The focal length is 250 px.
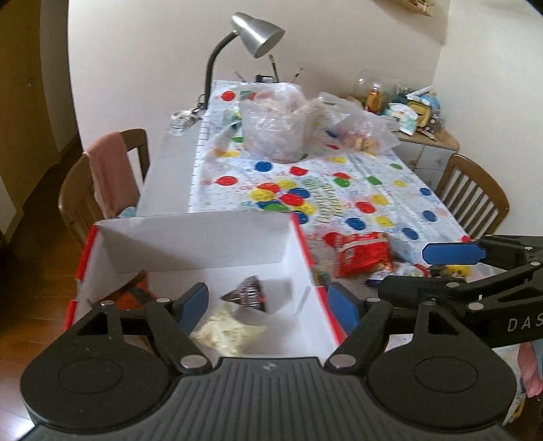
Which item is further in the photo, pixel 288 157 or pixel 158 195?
pixel 288 157

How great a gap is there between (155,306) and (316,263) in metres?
0.329

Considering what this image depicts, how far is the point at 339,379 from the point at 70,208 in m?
0.601

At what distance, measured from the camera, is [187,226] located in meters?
0.305

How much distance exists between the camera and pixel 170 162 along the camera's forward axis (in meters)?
0.571

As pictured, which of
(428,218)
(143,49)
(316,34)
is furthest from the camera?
(316,34)

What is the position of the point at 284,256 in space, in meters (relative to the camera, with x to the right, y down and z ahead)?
(0.023, 0.044, 0.372)

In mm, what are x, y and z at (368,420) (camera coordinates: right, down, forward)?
(21, 40, 38)

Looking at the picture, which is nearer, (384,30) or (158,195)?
(158,195)

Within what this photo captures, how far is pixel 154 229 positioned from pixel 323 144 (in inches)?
22.87

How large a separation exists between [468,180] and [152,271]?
128.8cm

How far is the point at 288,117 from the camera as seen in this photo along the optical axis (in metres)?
0.539

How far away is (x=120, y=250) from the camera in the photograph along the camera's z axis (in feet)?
0.988

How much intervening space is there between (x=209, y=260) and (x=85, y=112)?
949 mm

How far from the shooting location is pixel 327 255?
410mm

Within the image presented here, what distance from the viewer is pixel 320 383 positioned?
51mm

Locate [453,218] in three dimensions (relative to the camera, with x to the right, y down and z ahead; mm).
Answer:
(486, -20, 541)

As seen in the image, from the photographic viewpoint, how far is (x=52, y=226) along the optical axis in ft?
4.017

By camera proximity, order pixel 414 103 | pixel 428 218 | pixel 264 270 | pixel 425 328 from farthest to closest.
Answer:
pixel 414 103 → pixel 428 218 → pixel 264 270 → pixel 425 328

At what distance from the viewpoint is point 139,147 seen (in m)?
0.716

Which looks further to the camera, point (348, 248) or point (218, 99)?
point (218, 99)

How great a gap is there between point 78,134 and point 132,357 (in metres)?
3.045

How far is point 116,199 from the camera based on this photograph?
2.121 ft
